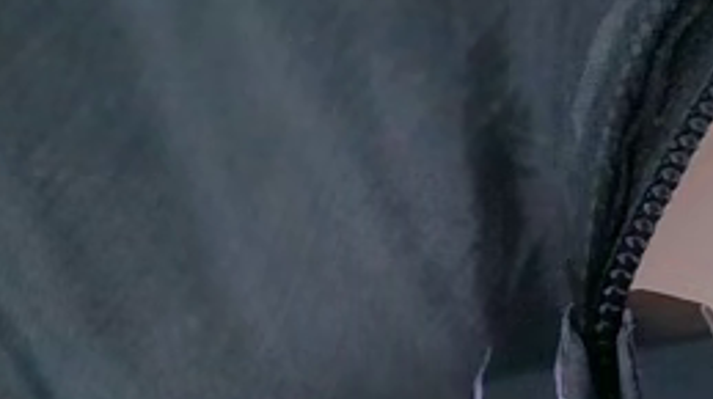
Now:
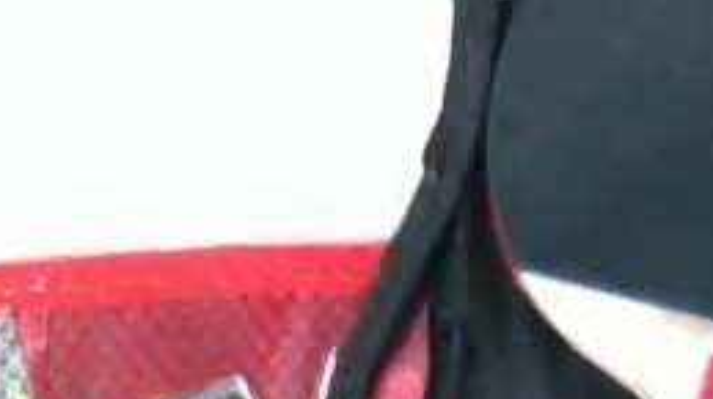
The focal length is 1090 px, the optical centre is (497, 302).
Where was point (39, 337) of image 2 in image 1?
out of view
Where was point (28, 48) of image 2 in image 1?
out of view
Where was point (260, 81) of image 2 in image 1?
out of view
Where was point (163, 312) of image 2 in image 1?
out of view
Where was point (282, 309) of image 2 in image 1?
out of view
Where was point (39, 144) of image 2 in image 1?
out of view
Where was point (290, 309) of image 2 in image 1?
out of view
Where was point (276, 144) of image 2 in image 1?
out of view
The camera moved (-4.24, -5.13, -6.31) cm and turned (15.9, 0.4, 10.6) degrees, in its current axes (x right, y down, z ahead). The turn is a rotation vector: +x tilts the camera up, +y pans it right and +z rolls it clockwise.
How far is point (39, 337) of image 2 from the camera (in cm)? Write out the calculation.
Match in image 1: out of view, so can't triangulate
Depth ≈ 23.5 cm
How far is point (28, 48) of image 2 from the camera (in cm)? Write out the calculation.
Match in image 1: out of view, so can't triangulate
Depth ≈ 27.0 cm
